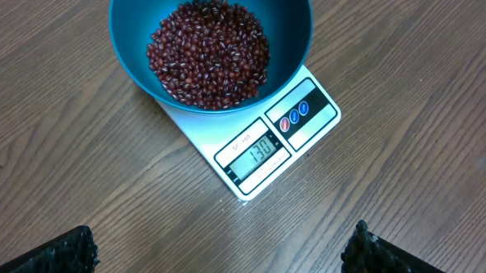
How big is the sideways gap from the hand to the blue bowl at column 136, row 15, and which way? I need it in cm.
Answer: The lateral move that lines the hand up with the blue bowl at column 136, row 15 is 8.4 cm left.
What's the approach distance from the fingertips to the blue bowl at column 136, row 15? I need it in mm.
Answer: The along-axis distance from the fingertips to the blue bowl at column 136, row 15 works out to 206 mm.
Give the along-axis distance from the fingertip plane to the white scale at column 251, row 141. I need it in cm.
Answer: The white scale at column 251, row 141 lies ahead of the gripper tips, along the gripper axis, by 18.8 cm.
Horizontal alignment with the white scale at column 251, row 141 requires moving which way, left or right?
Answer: For alignment with the white scale at column 251, row 141, the direction of travel is right.
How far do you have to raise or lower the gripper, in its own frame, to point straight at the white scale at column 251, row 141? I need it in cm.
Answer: The gripper's vertical error to the white scale at column 251, row 141, expressed in its own frame, is 4.7 cm down.
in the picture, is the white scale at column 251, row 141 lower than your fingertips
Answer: No.
